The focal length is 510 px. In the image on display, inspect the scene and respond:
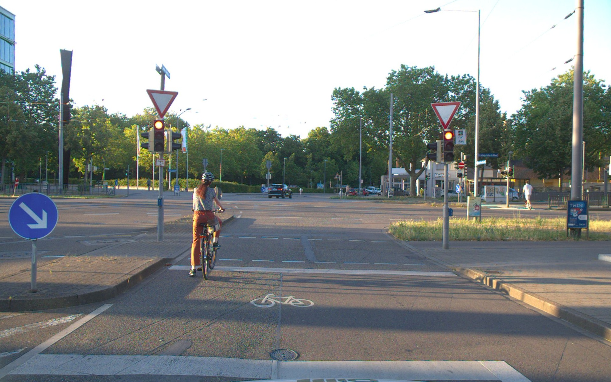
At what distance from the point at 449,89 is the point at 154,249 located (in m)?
61.0

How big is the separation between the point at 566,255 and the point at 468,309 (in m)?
6.66

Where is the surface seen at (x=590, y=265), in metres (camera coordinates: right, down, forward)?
(5.69, 1.49, 10.45)

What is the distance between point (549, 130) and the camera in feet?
197

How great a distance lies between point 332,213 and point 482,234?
41.8 feet

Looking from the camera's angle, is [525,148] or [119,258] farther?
[525,148]

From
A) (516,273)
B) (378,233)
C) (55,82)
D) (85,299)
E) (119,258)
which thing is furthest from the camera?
(55,82)

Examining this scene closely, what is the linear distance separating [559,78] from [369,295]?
74556 mm

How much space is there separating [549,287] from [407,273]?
272 cm

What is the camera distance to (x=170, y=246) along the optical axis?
1310 centimetres

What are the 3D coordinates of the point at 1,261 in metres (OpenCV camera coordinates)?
(-6.41, 1.45, 10.67)

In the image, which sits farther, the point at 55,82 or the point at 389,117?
the point at 55,82

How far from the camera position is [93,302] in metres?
6.71

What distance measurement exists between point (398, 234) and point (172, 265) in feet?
30.0

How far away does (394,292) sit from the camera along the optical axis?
314 inches

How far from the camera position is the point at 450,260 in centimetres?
1194

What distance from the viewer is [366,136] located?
217 ft

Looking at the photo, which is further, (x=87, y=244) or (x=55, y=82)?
(x=55, y=82)

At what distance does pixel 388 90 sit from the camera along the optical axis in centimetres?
6503

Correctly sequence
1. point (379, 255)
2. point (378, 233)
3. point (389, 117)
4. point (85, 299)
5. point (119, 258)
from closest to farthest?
point (85, 299) → point (119, 258) → point (379, 255) → point (378, 233) → point (389, 117)

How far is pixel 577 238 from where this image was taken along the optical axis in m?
16.8

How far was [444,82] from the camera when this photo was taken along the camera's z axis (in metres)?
69.6

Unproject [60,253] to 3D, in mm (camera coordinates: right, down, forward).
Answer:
(-5709, 1430, 11734)
